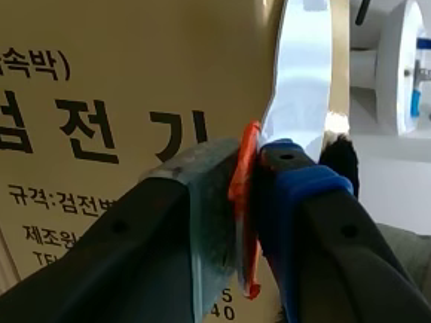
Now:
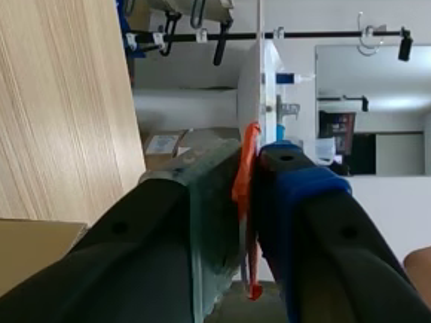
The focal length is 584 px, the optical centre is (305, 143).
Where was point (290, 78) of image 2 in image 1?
out of view
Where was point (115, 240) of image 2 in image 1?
on the gripper
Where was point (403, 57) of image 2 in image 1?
out of view
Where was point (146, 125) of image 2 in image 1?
hidden
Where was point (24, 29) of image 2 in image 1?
out of view
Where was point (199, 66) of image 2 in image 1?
hidden
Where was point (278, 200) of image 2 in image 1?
on the gripper
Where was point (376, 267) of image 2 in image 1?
on the gripper
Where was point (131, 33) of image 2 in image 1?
out of view
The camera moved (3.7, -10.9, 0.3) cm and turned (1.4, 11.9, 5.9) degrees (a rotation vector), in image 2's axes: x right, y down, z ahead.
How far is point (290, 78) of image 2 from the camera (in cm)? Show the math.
Same point in image 1: out of view, so can't triangulate
Depth by eye ≈ 255.6 cm
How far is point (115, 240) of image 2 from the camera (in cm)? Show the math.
Same point in image 1: it moves with the camera, so can't triangulate
Depth by eye ≈ 8.6 cm
